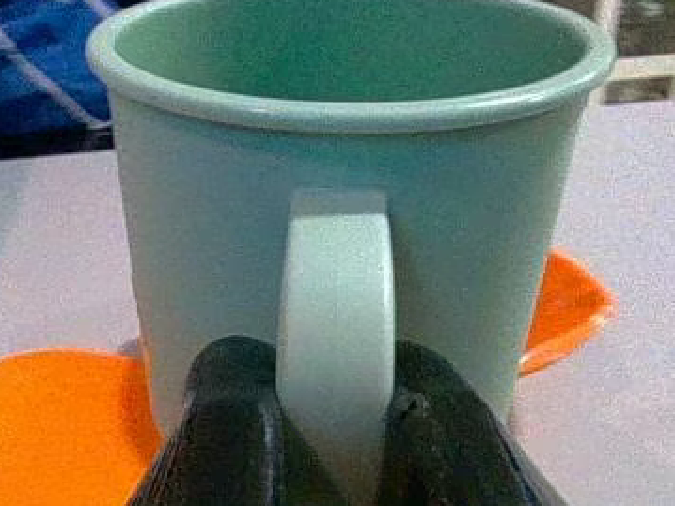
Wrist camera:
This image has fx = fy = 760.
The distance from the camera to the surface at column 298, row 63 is 168 mm.
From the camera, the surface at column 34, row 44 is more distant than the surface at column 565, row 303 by 464 mm.
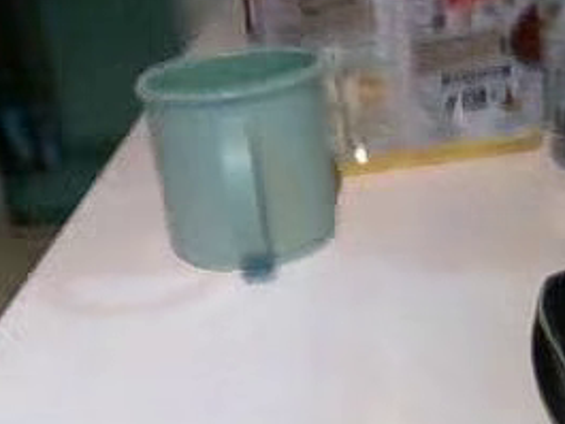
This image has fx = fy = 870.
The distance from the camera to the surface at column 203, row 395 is 284 mm.
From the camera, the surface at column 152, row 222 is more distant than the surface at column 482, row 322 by 127 mm.
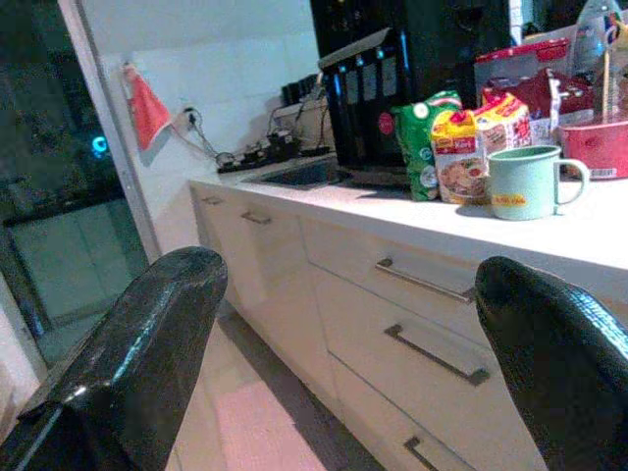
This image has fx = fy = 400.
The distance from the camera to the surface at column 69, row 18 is 1423 mm.
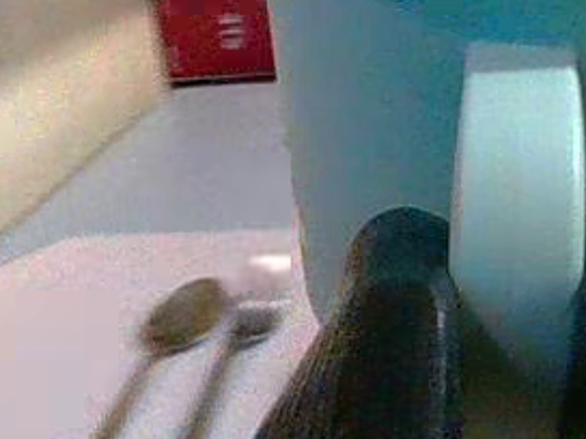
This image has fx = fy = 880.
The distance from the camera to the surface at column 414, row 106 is 102 mm.
